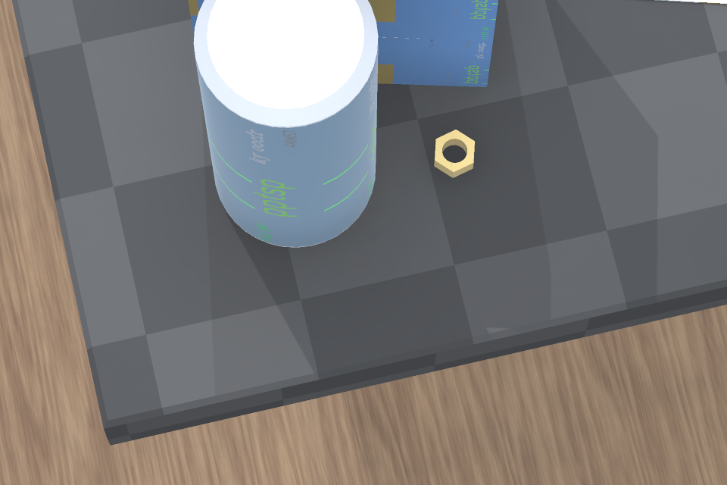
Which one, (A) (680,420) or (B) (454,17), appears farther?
(A) (680,420)

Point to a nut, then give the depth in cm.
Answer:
(458, 141), 95.4 cm

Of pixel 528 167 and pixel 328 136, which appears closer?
pixel 328 136

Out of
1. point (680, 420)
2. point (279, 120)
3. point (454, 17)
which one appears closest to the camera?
point (279, 120)

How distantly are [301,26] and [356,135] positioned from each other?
0.047 metres

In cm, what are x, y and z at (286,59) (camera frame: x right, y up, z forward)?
(-2.2, 5.2, 82.5)

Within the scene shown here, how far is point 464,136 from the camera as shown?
0.952 meters

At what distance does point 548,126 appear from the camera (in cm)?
96.0

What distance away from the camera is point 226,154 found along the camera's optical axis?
2.872 ft

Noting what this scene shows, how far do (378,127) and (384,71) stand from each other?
2.0 centimetres

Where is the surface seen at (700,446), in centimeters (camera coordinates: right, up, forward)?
(21.9, -13.3, 188.0)

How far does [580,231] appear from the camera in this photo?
3.118ft

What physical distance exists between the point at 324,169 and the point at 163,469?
1.026 metres

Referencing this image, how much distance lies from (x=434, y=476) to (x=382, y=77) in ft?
3.085

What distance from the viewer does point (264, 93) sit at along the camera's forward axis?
0.822m

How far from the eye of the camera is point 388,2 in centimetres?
89.0

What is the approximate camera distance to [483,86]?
963mm

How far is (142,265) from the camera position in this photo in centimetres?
94.7
